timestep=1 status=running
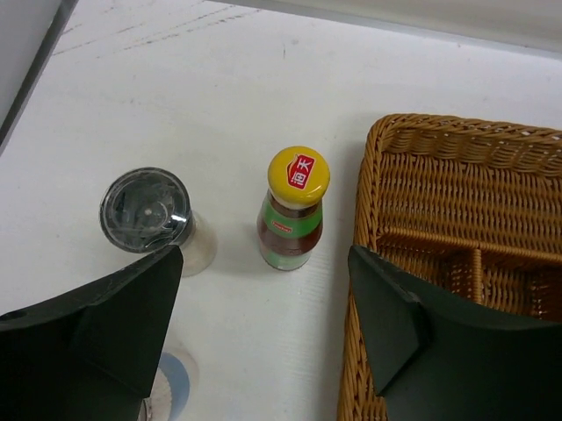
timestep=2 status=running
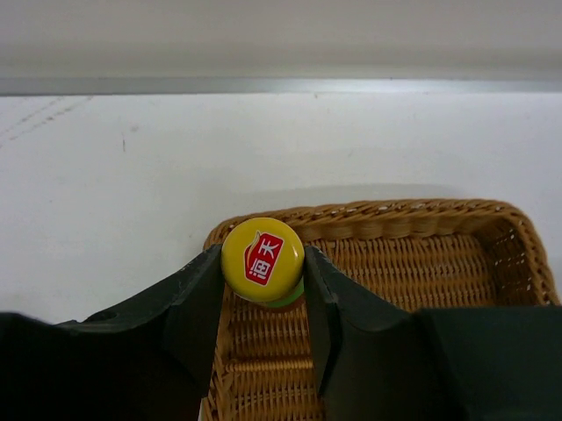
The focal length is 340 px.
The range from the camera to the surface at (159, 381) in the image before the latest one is 229 millimetres.
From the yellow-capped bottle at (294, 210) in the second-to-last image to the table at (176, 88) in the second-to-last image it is 300 millimetres.
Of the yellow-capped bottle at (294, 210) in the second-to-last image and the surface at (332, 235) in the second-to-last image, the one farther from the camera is the surface at (332, 235) in the second-to-last image.
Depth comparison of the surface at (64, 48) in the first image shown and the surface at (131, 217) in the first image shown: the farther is the surface at (64, 48) in the first image shown.
